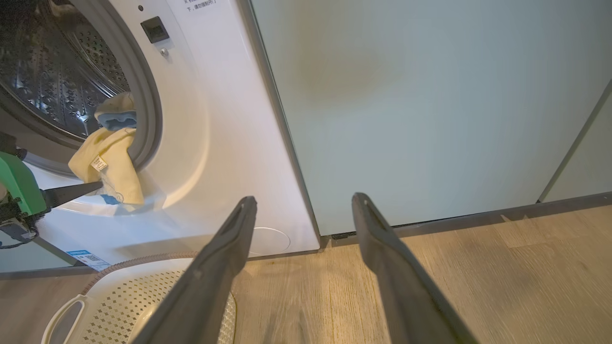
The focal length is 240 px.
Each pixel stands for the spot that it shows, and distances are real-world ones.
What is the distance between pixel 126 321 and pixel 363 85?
0.630m

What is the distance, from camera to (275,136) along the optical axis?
30.4 centimetres

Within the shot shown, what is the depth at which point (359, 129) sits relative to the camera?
299 millimetres

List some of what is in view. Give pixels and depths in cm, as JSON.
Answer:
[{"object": "steel drum", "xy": [57, 71], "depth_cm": 50.0}, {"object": "pale teal cabinet", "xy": [430, 95], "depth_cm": 26.9}, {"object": "basket", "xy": [95, 305], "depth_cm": 42.7}, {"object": "washing machine", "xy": [205, 119], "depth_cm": 29.2}, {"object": "clothes", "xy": [108, 162], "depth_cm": 33.2}]

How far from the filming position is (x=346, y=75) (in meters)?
0.252

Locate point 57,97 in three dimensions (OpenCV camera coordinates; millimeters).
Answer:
(-559, -169, 496)

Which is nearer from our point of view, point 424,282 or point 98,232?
point 424,282

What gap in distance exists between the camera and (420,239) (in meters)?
0.499

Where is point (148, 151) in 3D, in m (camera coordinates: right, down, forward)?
(-0.230, -0.031, 0.338)

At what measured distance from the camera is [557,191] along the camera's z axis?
1.276 feet

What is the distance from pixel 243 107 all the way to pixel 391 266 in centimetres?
25.1

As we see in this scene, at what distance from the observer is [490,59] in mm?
242

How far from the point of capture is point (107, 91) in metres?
0.610

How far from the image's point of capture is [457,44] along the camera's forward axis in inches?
9.17

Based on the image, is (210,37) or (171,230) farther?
(171,230)

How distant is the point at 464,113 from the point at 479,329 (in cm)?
34.9

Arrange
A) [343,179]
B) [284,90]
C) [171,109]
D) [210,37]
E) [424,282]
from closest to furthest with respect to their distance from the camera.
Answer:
[424,282] < [210,37] < [284,90] < [171,109] < [343,179]

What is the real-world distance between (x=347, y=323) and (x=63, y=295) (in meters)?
0.742
